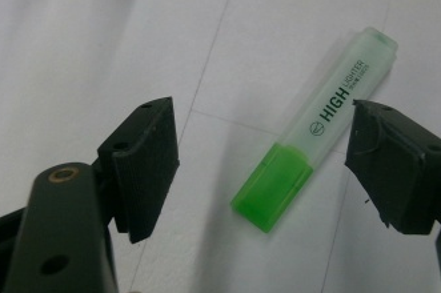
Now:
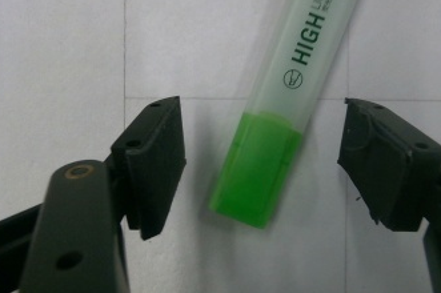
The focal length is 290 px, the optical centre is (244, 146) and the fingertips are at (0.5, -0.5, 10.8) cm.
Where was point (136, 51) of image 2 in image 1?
[209, 80]
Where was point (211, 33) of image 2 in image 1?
[266, 83]
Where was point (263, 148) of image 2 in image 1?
[283, 171]
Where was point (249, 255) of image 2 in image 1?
[251, 255]
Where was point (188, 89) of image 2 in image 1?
[238, 117]
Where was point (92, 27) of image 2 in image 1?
[183, 56]
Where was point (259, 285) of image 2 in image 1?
[251, 283]
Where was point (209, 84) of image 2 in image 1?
[255, 117]
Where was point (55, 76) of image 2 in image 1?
[146, 81]
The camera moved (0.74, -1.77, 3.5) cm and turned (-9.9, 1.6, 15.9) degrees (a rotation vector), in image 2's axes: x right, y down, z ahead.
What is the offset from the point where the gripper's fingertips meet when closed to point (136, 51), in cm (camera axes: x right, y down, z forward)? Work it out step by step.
Same point in image 1: (209, 80)
Lens distortion: small
Corrected for the turn = (209, 80) rotated by (9.9, -1.6, -15.9) degrees = (174, 39)
Shift in x = 174 - 136 = 38 px
Pixels from centre = 174 - 244 = -70 px
Depth = (focal length * move right - pixels from centre * move ahead) / shift = (290 * 0.74 - (-70) * 3.5) / 38 = (214.6 - (-245)) / 38 = 459.6 / 38 = 12.1 cm
Right of the camera = (x - centre x) * depth / focal length = (136 - 244) * 12.1 / 290 = -4.5 cm
Down from the camera = (y - centre y) * depth / focal length = (51 - 146) * 12.1 / 290 = -4.0 cm
From the fingertips = (right, down, depth) - fingertips = (-4.5, -4.0, 12.1) - (0.5, -0.5, 10.8) = (-5.0, -3.5, 1.3) cm
Between the fingers? no
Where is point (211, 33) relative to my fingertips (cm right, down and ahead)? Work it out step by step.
Same point in image 1: (266, 83)
Lens distortion: small
Corrected for the turn = (266, 83) rotated by (9.9, -1.6, -15.9) degrees = (233, 26)
Shift in x = 233 - 211 = 22 px
Pixels from centre = 233 - 244 = -11 px
Depth = (focal length * move right - pixels from centre * move ahead) / shift = (290 * 0.74 - (-11) * 3.5) / 22 = (214.6 - (-38.5)) / 22 = 253.1 / 22 = 11.5 cm
Right of the camera = (x - centre x) * depth / focal length = (211 - 244) * 11.5 / 290 = -1.3 cm
Down from the camera = (y - centre y) * depth / focal length = (33 - 146) * 11.5 / 290 = -4.5 cm
From the fingertips = (right, down, depth) - fingertips = (-1.3, -4.5, 11.5) - (0.5, -0.5, 10.8) = (-1.8, -4.0, 0.7) cm
Between the fingers? no
